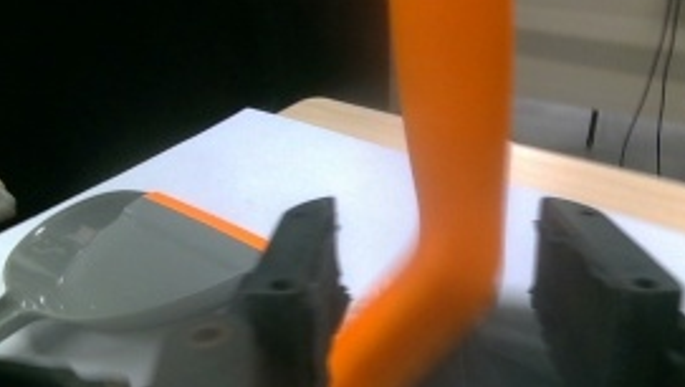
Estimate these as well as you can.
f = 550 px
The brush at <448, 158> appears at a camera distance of 9.3 cm.
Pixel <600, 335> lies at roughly 7.1 cm from the camera.
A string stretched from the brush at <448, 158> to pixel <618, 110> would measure 147.6 cm.
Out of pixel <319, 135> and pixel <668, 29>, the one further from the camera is pixel <668, 29>.
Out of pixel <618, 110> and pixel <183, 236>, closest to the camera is pixel <183, 236>.
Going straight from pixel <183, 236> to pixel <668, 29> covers 125.4 cm.
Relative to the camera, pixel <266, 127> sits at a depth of 59.4 cm.
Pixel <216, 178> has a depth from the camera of 51.7 cm.
